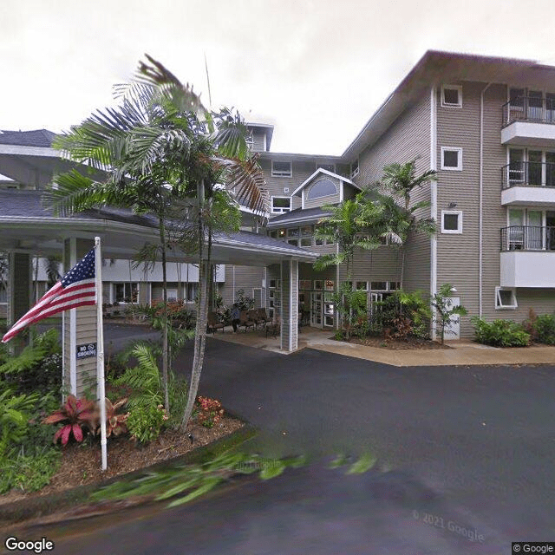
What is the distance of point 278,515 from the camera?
2812mm

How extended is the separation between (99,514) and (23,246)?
725 cm

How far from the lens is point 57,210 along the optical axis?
4.12m

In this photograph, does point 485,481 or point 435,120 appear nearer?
point 485,481

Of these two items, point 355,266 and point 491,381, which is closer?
point 491,381

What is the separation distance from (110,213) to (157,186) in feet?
5.92

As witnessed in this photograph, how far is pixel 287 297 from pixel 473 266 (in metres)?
8.20

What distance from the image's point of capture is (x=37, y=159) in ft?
21.2

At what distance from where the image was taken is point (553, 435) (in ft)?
14.4

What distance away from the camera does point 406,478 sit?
3.39 metres

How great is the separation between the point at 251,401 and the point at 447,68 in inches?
464

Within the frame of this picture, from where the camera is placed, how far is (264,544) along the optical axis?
8.16 feet

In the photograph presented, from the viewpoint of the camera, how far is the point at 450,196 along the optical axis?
11727 millimetres

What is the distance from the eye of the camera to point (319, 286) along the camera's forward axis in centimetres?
1499

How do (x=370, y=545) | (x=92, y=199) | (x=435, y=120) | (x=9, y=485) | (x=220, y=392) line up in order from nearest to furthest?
1. (x=370, y=545)
2. (x=9, y=485)
3. (x=92, y=199)
4. (x=220, y=392)
5. (x=435, y=120)

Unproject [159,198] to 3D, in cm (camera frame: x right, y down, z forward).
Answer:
(-173, -116, 407)

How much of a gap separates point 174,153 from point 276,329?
10.1 m

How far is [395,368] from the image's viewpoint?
796 cm

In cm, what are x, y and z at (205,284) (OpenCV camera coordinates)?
(-108, 11, 418)

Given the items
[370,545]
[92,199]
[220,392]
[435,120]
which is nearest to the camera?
[370,545]

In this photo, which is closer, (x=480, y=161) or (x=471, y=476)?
(x=471, y=476)

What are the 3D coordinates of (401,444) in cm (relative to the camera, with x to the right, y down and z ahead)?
(184, 249, 416)

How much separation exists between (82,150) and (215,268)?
44.5 ft
